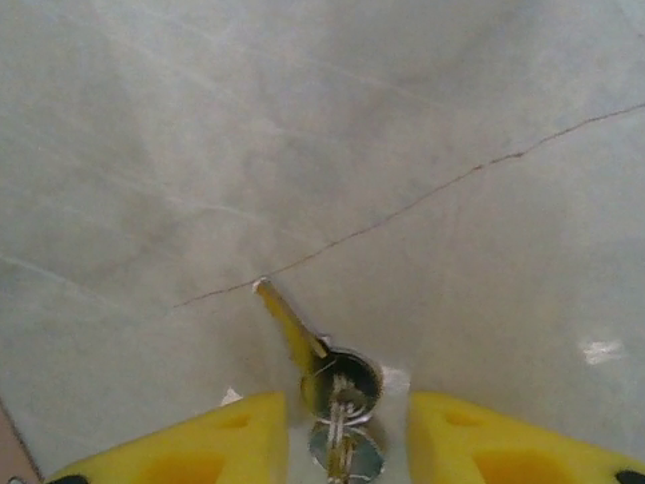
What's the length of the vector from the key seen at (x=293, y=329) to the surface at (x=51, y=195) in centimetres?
4.6 cm.
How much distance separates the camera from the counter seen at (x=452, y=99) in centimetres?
7.2 cm.
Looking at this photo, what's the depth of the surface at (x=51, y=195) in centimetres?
8.9 cm.
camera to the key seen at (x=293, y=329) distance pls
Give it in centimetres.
9.0 cm.
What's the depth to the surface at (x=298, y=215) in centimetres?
8.3 cm.
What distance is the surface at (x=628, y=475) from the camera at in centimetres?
6.3 cm.
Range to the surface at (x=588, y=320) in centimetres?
8.1 cm.
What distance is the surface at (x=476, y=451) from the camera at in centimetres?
7.1 cm.
